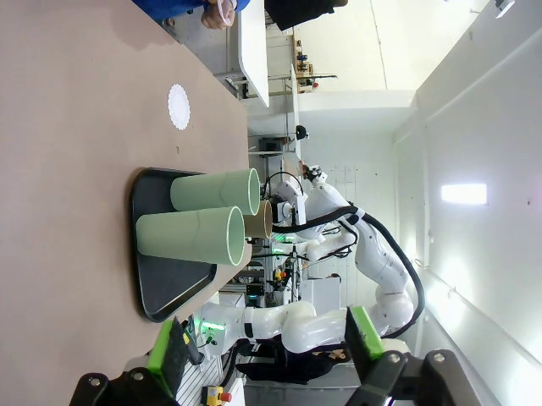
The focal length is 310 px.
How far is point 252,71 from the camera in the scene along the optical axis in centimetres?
131.5

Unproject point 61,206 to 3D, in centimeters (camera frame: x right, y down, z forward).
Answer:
(-24.1, 0.0, 30.0)

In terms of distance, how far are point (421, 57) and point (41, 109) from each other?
15.452 ft

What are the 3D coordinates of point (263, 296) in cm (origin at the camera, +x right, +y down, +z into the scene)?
(-4.8, 78.2, 261.0)

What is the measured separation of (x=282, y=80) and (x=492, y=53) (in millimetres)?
2695

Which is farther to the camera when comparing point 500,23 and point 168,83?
point 500,23

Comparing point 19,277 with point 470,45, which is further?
point 470,45

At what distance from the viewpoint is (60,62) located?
0.278 metres

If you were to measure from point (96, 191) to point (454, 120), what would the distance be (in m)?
3.698

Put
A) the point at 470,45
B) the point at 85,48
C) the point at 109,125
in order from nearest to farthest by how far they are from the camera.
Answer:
the point at 85,48, the point at 109,125, the point at 470,45

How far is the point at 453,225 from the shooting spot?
10.327ft

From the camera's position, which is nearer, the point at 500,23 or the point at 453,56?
the point at 500,23

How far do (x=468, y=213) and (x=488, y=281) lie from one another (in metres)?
0.788

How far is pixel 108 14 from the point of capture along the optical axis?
34.8 centimetres

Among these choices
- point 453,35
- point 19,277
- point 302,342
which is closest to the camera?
point 19,277

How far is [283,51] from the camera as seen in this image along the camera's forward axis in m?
4.156

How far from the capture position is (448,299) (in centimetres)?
313.5

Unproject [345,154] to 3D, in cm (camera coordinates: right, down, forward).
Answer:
(127.8, -89.0, 502.9)

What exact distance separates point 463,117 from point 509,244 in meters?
1.526

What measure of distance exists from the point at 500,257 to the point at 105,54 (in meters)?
2.976

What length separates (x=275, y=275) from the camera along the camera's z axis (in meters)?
2.486

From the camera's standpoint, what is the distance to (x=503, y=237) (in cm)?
212.5

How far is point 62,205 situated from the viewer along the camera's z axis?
0.301m
